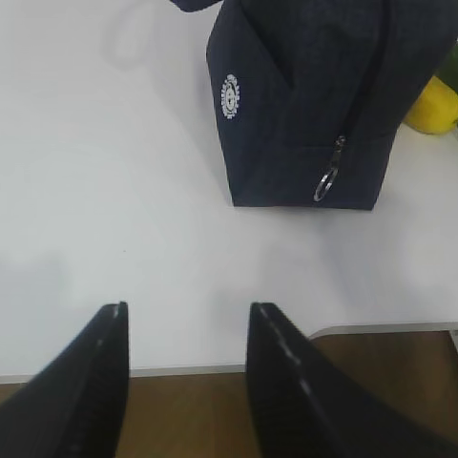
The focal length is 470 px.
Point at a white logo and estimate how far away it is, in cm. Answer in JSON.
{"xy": [230, 93], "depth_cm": 39.9}
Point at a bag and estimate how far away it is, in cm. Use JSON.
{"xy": [317, 80], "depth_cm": 30.9}
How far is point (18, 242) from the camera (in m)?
0.38
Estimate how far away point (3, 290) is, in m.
0.35
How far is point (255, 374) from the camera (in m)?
0.11
